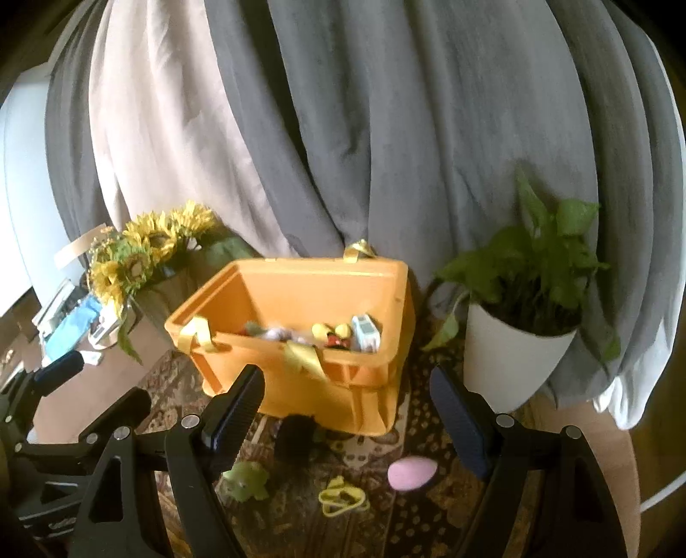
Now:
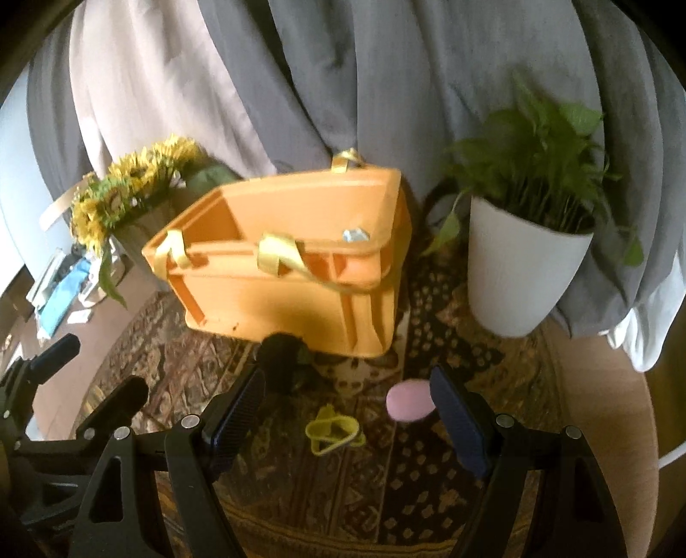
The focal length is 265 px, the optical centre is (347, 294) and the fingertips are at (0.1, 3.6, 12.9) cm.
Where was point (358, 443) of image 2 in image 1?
[363, 508]
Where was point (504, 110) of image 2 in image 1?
[506, 213]
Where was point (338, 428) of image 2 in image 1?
[346, 494]
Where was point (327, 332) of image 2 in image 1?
[338, 413]
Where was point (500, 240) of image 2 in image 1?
[493, 337]
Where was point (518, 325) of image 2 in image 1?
[507, 402]
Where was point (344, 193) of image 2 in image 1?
[355, 282]
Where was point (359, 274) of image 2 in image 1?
[369, 377]
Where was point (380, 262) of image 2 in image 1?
[388, 369]
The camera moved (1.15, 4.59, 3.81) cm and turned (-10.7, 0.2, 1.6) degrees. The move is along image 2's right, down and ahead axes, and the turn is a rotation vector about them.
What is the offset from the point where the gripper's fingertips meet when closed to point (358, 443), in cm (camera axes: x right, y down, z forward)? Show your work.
Match in image 1: (363, 508)
Lens distortion: too large to triangulate
Estimated depth ≈ 20.0 cm
Right of the camera ≈ 0.9 cm
Down from the camera ≈ 12.7 cm
Offset = (right, down, depth) - fingertips = (0.9, 12.7, 20.0) - (0.1, 3.6, 12.9) = (0.8, 9.1, 7.1) cm
Between the fingers? no
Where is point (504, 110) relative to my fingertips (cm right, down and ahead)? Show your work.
Match in image 1: (506, 213)
Lens distortion: too large to triangulate
Estimated depth ≈ 13.8 cm
Right of the camera ≈ 12.0 cm
Down from the camera ≈ -14.0 cm
Offset = (right, down, depth) - fingertips = (12.0, -14.0, 13.8) - (0.1, 3.6, 12.9) = (11.9, -17.6, 0.9) cm
Between the fingers? no
